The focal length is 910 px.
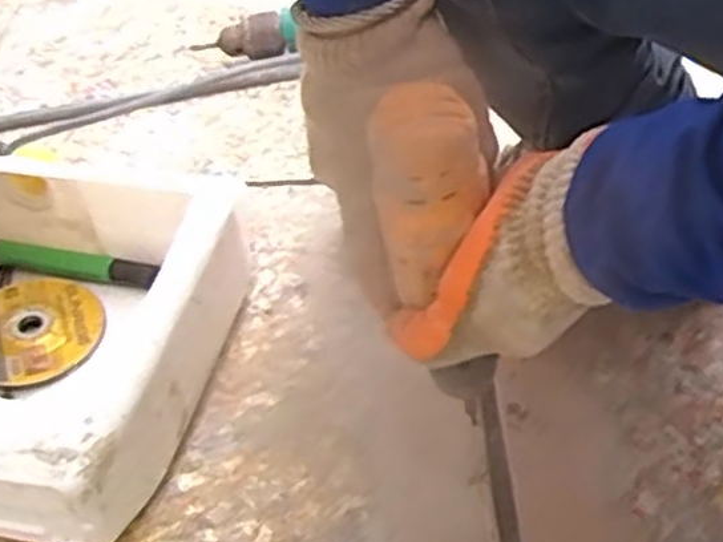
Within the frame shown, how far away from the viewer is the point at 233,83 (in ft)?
2.704

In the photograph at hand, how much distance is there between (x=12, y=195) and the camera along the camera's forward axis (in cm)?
68.4

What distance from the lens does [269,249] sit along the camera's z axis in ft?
2.206

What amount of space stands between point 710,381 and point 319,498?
0.258 m

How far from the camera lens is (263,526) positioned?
1.693 feet

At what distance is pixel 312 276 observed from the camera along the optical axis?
25.52 inches

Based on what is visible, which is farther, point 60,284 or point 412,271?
point 60,284

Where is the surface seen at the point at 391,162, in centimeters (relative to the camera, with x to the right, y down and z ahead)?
(1.3, -4.5, 37.5)

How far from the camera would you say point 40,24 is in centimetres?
91.0

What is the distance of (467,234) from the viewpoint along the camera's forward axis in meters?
0.389

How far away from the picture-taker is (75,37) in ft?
2.923

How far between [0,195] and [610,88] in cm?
44.3

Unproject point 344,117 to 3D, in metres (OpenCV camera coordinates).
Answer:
(-0.007, -0.072, 0.423)

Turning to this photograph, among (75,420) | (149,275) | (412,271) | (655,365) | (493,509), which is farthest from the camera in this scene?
(149,275)

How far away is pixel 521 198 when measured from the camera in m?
0.379

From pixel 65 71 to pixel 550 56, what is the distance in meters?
0.532

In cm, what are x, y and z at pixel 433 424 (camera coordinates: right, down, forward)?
(4.5, 9.4, 55.4)

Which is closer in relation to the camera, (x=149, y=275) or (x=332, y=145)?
(x=332, y=145)

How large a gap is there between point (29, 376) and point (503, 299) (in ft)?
1.131

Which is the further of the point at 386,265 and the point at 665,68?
the point at 665,68

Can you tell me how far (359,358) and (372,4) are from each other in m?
0.263

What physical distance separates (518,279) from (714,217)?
102 millimetres

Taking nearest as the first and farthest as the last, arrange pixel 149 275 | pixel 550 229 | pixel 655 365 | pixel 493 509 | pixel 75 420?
pixel 550 229 < pixel 75 420 < pixel 493 509 < pixel 655 365 < pixel 149 275
